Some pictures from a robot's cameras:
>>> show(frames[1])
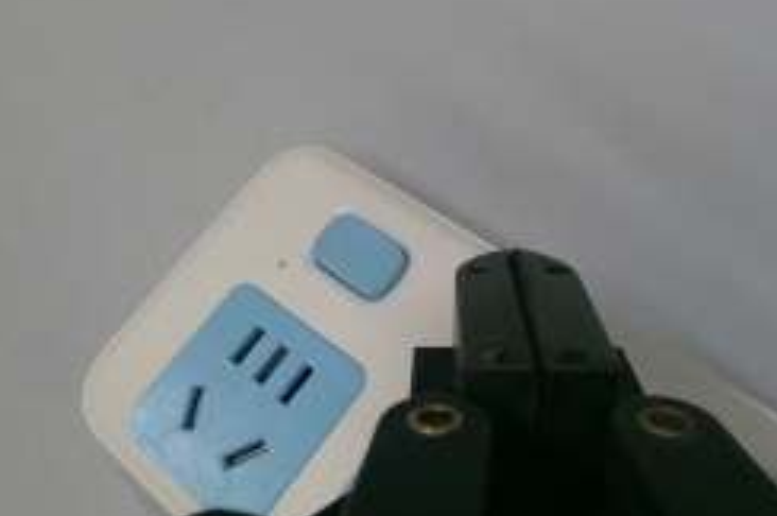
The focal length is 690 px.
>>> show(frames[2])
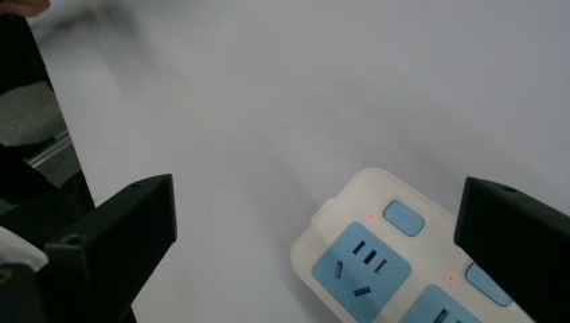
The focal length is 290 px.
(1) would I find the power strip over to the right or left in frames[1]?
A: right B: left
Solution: B
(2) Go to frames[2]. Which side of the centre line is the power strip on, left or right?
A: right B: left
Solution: A
